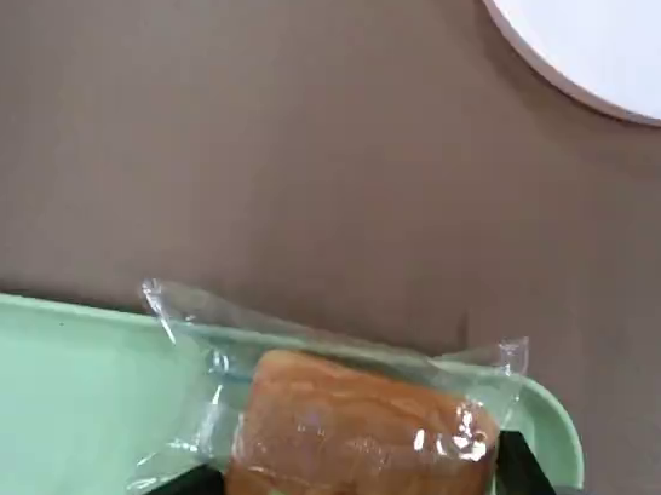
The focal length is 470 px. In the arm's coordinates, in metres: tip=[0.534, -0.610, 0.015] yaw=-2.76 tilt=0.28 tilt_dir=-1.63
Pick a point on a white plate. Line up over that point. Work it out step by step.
White plate: at (651, 55)
Spot straight below the gripper: (360, 437)
Error right in the image ~ 0.118 m
Error up in the image ~ 0.148 m
Image right, in the arm's axes = (cos(yaw), sin(yaw)) = (cos(-2.76), sin(-2.76)) = (-0.928, -0.372)
Image up, in the arm's axes = (-sin(yaw), cos(yaw)) = (0.372, -0.928)
Move = error right * image right + error up * image up = 0.118 * (-0.928, -0.372) + 0.148 * (0.372, -0.928) = (-0.054, -0.181) m
New position = tip + move = (0.534, -0.610) + (-0.054, -0.181) = (0.480, -0.791) m
Length of the move = sqrt((-0.054)**2 + (-0.181)**2) = 0.189 m
Lined up before the move (within 0.02 m)? 0.189 >= 0.02, so no
